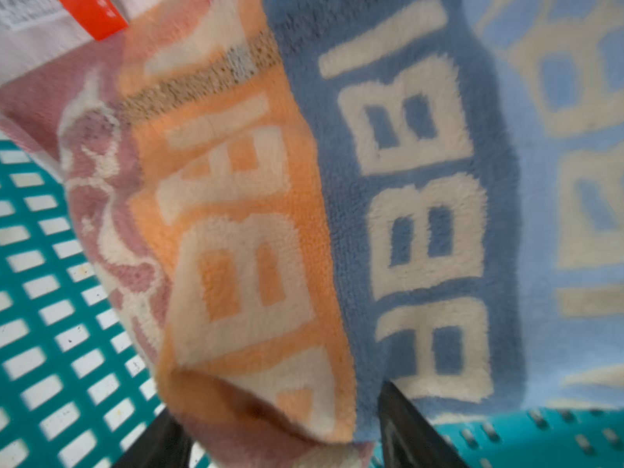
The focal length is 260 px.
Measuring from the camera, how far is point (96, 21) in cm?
9.7

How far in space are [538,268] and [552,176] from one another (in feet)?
0.084

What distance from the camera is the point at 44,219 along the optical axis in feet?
0.310

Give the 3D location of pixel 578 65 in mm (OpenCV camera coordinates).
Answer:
(74, -44, 84)

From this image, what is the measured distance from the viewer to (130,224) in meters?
0.079

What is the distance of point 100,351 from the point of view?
0.295ft

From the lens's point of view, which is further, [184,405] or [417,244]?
[417,244]

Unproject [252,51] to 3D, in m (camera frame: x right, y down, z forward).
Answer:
(-0.021, -0.059, 0.093)

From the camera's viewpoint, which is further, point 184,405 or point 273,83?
point 273,83

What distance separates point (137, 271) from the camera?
0.080 metres

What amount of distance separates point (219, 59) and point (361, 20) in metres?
0.049

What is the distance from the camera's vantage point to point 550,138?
84 mm

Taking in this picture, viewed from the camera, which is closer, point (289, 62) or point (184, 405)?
point (184, 405)

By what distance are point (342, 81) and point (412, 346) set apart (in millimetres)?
84

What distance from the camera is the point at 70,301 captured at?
90mm

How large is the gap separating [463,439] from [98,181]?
0.595ft

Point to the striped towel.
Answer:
(245, 243)

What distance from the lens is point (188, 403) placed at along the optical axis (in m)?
0.065
